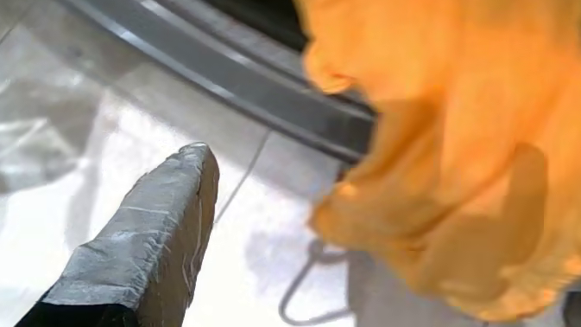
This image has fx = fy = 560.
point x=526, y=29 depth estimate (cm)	21.7
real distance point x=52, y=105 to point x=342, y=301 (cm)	41.7
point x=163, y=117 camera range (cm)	70.6
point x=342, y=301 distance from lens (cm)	65.2
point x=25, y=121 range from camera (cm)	71.6
